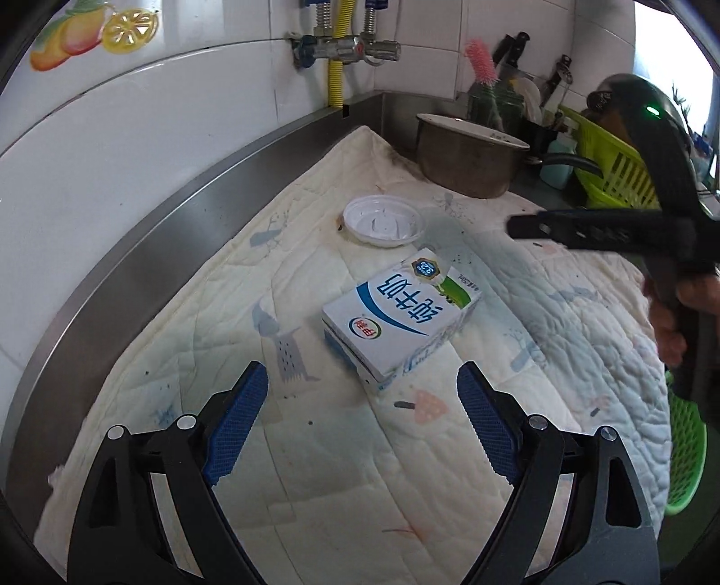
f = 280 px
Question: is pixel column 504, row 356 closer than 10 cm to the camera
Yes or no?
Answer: no

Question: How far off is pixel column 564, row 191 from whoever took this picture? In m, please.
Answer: Somewhere near 0.45 m.

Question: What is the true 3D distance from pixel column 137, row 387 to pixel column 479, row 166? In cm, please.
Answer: That's roughly 45 cm.

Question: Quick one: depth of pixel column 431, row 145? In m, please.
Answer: It's roughly 0.35 m from the lens.

